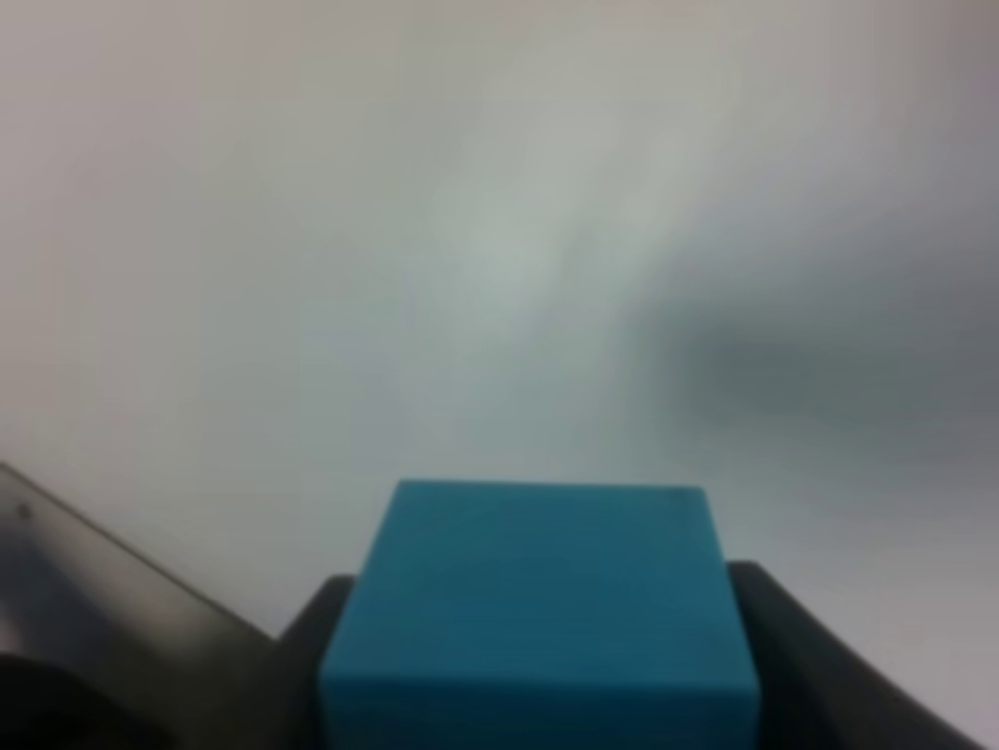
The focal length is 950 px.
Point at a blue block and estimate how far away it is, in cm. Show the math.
Position in the image: (522, 616)
Edge pixels: (344, 615), (737, 615)
Size in pixels = 737 - 344 = 393 px
Real size ≈ 4.0 cm
Distance = focal length × real size / size in pixels = 950 × 4.0 / 393 = 9.7 cm
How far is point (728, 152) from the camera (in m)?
0.212
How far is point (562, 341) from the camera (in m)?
0.232
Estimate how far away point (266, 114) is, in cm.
23.8
